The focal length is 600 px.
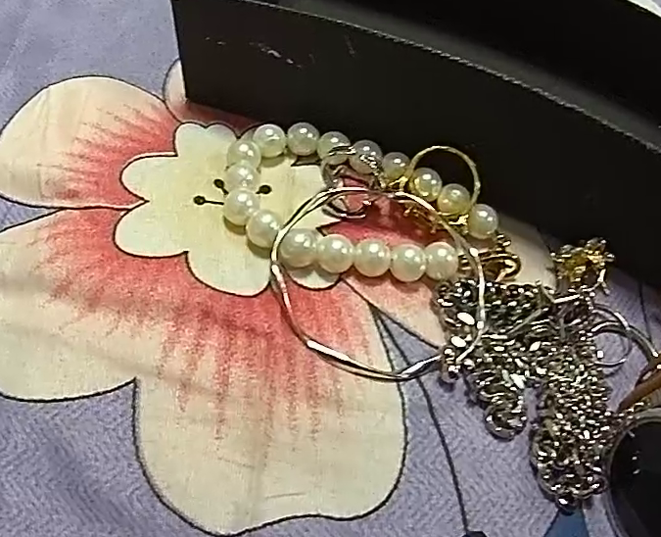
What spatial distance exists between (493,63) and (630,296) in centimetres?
10.4

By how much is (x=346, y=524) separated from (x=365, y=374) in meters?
0.035

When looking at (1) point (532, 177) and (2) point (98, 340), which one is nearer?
(2) point (98, 340)

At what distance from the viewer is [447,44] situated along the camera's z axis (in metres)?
0.222

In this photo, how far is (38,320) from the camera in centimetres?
13.4

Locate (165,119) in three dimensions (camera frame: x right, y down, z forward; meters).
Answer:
(-0.049, -0.048, 0.179)

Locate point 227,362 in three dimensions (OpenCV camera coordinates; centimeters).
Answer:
(-2.3, 2.1, 13.5)

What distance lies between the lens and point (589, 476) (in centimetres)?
13.0

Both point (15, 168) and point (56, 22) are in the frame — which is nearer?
point (15, 168)

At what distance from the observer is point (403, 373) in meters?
0.140

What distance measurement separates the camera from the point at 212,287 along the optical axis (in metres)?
0.146

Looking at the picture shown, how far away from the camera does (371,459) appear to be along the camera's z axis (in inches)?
5.02

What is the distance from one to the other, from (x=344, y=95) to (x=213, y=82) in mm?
42

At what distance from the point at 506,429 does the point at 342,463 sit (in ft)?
0.134

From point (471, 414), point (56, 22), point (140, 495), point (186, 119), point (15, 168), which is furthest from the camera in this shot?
point (56, 22)

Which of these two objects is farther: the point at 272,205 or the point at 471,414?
the point at 272,205

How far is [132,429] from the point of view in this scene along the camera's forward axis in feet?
0.404

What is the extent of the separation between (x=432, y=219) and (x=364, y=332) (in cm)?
3.8

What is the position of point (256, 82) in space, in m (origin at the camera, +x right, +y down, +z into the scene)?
(-0.020, -0.056, 0.174)

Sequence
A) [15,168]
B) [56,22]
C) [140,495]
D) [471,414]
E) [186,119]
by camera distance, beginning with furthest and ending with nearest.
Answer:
1. [56,22]
2. [186,119]
3. [15,168]
4. [471,414]
5. [140,495]

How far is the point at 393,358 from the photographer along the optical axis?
143 millimetres

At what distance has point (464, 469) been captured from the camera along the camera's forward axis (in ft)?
0.425

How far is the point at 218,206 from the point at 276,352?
4.7cm
